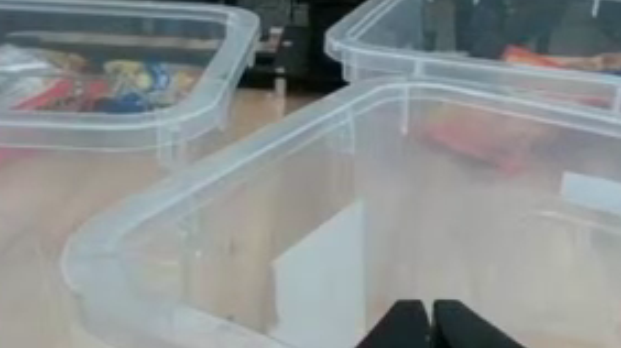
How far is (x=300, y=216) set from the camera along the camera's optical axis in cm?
26.1

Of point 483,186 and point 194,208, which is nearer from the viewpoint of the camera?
point 194,208

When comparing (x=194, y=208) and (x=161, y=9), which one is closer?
(x=194, y=208)

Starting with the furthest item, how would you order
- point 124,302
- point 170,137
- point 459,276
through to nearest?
point 459,276 → point 170,137 → point 124,302

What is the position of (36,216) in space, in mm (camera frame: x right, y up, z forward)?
(-99, -16, 266)

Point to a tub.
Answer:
(534, 247)

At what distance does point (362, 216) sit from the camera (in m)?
0.305

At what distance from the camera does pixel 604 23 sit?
0.504 metres

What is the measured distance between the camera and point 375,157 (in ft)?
0.982

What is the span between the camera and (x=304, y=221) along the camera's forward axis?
0.265 metres

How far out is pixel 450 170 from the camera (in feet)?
1.018

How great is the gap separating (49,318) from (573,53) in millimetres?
404

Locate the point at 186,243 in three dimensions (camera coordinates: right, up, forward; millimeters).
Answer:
(-35, -20, 207)

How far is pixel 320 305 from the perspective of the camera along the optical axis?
0.951 feet

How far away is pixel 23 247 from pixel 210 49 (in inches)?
6.48

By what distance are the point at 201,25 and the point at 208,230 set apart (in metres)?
0.207

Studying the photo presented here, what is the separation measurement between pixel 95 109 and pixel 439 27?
0.905 ft

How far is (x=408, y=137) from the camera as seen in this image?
0.309 m
